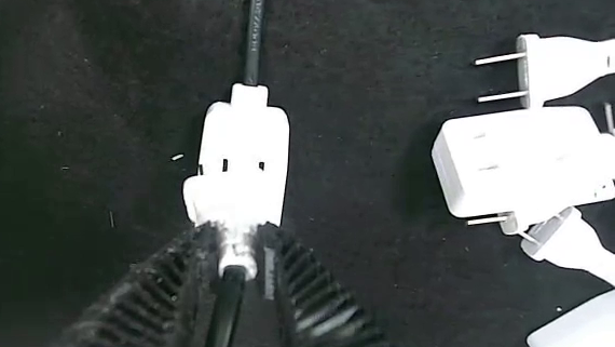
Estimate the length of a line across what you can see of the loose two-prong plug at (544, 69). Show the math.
Actual span ≈ 2.1 cm
Edge pixels: (544, 37), (544, 103)
Apparent span = 103 − 37 = 66 px
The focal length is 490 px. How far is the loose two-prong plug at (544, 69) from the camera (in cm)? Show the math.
Distance from the camera = focal length × actual span / apparent span = 490 × 2.1 / 66 = 15.6 cm
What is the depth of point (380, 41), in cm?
16.3
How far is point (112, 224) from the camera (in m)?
0.187
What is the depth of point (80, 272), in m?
0.195
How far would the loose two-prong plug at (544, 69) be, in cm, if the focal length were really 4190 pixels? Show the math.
Distance from the camera = focal length × actual span / apparent span = 4190 × 2.1 / 66 = 133.3 cm
